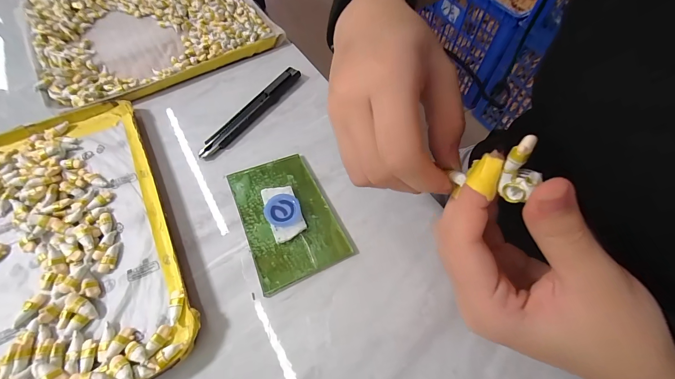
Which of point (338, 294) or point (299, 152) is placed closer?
point (338, 294)

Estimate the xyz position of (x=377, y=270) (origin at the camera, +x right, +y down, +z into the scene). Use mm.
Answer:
(29, 59, 213)

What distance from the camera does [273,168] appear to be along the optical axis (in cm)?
25.1

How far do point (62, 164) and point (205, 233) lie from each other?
141mm

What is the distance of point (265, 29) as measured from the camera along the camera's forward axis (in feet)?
1.125

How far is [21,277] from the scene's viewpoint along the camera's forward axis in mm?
203

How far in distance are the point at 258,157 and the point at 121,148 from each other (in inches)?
4.77

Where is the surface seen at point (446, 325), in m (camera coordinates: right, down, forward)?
(0.072, 0.090, 0.194)

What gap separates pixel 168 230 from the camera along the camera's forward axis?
0.224m

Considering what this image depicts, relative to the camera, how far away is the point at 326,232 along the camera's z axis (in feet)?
0.728

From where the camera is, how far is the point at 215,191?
24.5 cm

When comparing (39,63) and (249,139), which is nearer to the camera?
(249,139)

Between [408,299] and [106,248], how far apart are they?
0.716 ft

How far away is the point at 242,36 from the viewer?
1.084 ft

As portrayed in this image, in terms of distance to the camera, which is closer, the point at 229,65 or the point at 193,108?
the point at 193,108

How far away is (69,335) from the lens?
0.595 ft

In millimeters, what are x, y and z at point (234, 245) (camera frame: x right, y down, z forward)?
(-77, 42, 221)

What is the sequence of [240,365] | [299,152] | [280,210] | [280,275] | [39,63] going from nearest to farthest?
[240,365] → [280,275] → [280,210] → [299,152] → [39,63]

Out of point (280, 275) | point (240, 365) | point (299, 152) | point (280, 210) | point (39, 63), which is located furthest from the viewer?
point (39, 63)

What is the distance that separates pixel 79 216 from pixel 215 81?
0.174 m

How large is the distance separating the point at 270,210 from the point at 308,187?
0.038m

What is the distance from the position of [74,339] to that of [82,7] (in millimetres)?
381

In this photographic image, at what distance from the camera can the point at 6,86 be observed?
298 millimetres
